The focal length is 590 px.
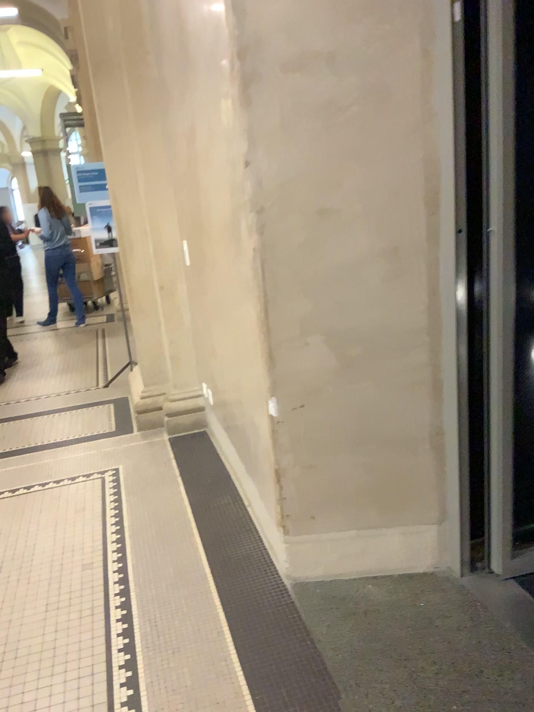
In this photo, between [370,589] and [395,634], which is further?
[370,589]

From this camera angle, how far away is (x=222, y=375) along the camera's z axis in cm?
289

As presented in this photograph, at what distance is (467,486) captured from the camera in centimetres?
220

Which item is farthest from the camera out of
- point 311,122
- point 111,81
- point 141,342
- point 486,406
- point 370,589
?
point 141,342

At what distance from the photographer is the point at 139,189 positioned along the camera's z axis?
3.63 metres

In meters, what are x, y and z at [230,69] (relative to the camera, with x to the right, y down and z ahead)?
(-0.12, -0.90, 1.87)

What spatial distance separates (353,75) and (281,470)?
136 cm

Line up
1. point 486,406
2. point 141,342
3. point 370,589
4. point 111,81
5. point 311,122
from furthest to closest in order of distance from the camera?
1. point 141,342
2. point 111,81
3. point 370,589
4. point 486,406
5. point 311,122

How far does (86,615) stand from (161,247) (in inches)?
86.2

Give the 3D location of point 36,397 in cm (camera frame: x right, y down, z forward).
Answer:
(-194, 37, 496)

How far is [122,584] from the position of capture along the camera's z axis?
2.38m

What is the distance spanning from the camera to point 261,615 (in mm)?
2127

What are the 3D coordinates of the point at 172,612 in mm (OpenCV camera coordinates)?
(-353, 953, 2188)

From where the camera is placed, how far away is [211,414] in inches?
139

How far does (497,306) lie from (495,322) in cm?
6

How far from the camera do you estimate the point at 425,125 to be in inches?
73.9

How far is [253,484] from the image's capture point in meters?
2.59

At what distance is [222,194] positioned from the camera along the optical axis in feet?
7.32

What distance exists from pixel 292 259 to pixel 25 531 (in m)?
1.94

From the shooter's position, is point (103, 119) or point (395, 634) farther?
point (103, 119)

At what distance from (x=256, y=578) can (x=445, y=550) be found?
74cm

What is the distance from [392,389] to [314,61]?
43.5 inches

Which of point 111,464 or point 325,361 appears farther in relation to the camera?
point 111,464
